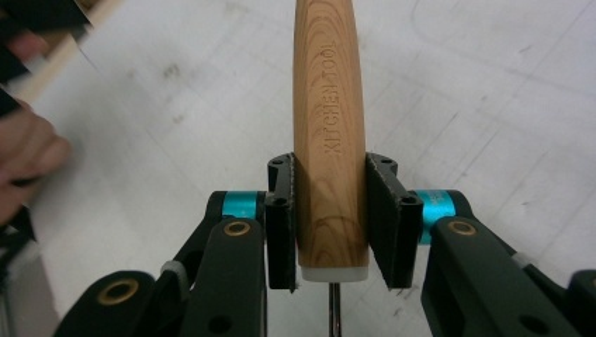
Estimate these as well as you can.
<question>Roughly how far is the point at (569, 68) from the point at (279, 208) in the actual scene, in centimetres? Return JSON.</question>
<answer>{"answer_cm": 15.1}</answer>
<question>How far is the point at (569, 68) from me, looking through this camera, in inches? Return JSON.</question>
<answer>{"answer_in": 5.3}</answer>
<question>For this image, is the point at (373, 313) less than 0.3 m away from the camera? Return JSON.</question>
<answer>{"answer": true}</answer>
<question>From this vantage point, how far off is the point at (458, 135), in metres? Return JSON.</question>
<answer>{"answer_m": 0.143}</answer>
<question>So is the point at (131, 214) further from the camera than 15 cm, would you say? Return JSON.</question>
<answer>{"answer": true}</answer>
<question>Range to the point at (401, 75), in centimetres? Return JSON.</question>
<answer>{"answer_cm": 16.8}</answer>
